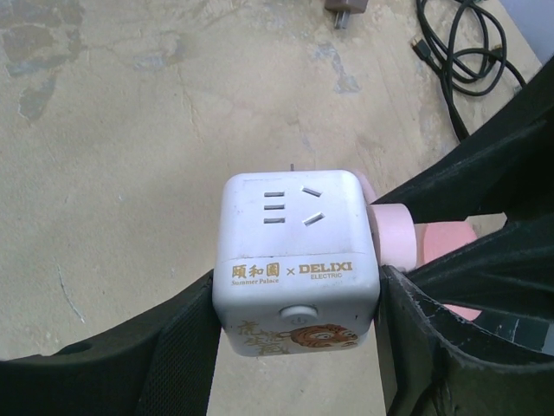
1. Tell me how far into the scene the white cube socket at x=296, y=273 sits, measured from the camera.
12.1 cm.
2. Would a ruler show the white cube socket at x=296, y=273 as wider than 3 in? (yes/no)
No.
